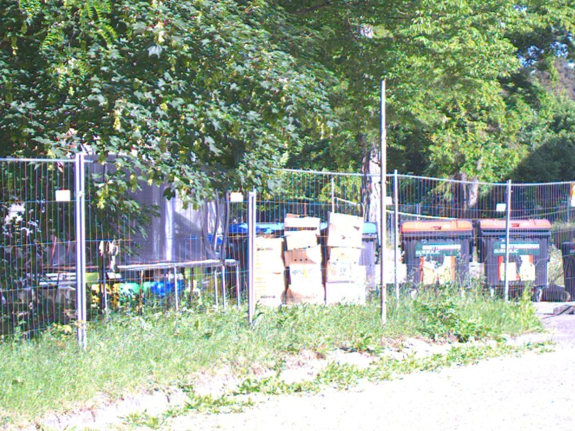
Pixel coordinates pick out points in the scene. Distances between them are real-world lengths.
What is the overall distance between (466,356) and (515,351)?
1075mm

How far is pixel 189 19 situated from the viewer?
59.4ft

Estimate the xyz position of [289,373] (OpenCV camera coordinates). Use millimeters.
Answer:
(19, 1408, 18301)

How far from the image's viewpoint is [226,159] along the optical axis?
1912 cm

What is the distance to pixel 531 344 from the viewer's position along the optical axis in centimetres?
2462

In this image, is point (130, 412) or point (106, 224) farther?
point (106, 224)

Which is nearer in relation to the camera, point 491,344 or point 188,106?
point 188,106

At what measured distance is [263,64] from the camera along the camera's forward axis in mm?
18581

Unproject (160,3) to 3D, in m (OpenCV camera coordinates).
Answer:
(-1.17, -1.94, 18.80)

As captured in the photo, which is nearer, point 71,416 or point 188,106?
point 71,416

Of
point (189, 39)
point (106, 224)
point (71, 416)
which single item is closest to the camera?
point (71, 416)

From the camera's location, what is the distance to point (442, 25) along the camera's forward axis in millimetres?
32458

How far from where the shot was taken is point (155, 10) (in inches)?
725

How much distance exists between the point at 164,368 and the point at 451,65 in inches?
829

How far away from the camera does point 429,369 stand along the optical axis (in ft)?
66.6

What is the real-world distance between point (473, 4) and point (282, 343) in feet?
45.2

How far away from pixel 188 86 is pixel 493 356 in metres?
5.50

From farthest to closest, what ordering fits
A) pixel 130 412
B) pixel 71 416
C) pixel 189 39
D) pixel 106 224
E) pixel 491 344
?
1. pixel 491 344
2. pixel 106 224
3. pixel 189 39
4. pixel 130 412
5. pixel 71 416

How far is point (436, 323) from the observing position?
926 inches

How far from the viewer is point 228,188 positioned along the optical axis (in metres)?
18.8

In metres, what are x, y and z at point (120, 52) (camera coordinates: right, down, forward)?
(-1.51, -1.46, 18.48)

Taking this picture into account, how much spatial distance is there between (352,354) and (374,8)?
16.5 meters

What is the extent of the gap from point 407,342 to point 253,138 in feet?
15.3
